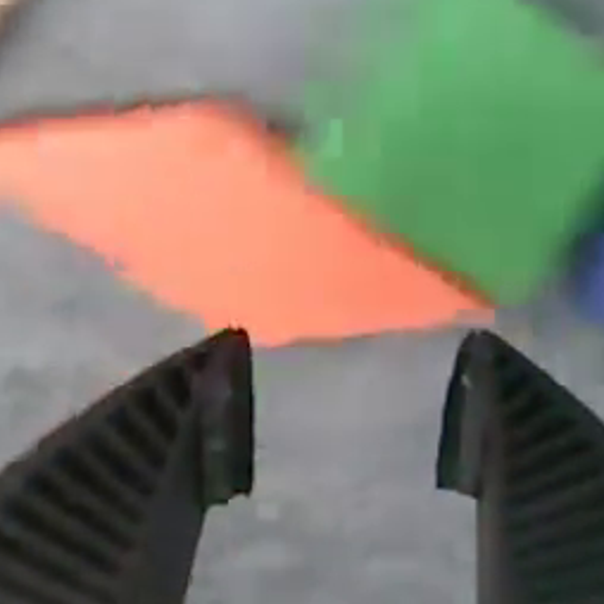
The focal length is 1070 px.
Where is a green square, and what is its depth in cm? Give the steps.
Pixel: (486, 129)
Edges: (400, 240), (555, 17)
Span in pixels = sqrt((555 - 400)^2 + (240 - 17)^2) = 272 px
True span: about 3.5 cm
Distance from the camera = focal length * true span / span in pixels = 1070 * 3.5 / 272 = 13.8 cm
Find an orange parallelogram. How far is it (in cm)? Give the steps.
Pixel: (186, 193)
Edges: (175, 307), (274, 139)
Span in pixels = sqrt((274 - 175)^2 + (307 - 139)^2) = 195 px
True span: about 2.8 cm
Distance from the camera = focal length * true span / span in pixels = 1070 * 2.8 / 195 = 15.4 cm
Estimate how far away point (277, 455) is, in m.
0.166
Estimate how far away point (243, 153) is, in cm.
14.1
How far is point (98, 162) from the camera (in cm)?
14.2
